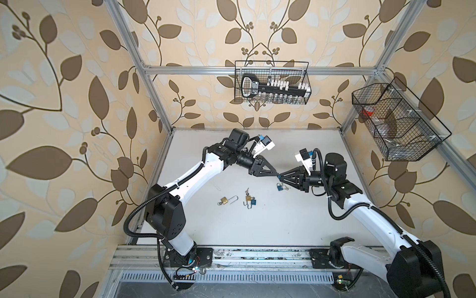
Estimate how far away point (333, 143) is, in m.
1.177
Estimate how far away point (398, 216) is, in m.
0.820
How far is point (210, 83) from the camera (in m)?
1.014
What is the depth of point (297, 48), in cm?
86.5
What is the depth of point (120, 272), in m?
0.726
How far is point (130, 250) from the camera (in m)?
0.786
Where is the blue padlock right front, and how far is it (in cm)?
(279, 188), 95.3 cm
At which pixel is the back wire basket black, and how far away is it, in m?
(295, 72), 0.925 m
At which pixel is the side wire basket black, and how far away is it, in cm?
(403, 129), 74.0 cm
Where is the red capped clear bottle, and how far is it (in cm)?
(368, 111), 89.1 cm
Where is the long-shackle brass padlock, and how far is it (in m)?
(224, 200), 0.910 m
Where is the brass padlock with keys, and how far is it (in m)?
(248, 198), 0.917 m
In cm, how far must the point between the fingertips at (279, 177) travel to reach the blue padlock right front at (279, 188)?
27.3
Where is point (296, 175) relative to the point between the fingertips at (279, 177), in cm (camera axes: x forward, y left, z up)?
-4.5, -5.3, 1.5
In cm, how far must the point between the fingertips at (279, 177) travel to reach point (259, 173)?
9.4
